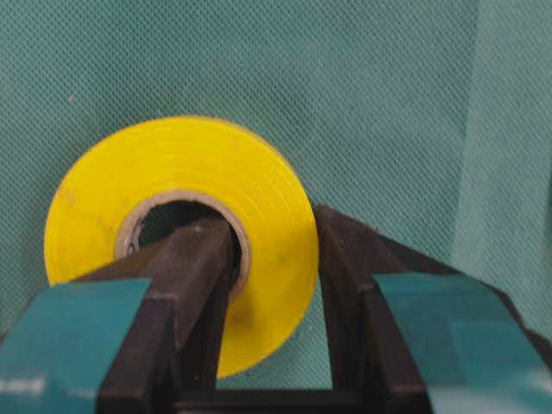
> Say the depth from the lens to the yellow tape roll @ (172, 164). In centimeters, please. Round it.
Approximately 12 cm.
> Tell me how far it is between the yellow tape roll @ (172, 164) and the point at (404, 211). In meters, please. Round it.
Approximately 0.07 m.
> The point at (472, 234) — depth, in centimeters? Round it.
The camera is 16 cm from the point at (472, 234).
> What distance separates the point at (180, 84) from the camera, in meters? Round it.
That's 0.15 m.
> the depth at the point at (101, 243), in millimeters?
127 mm, roughly.
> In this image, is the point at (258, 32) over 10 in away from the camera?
No
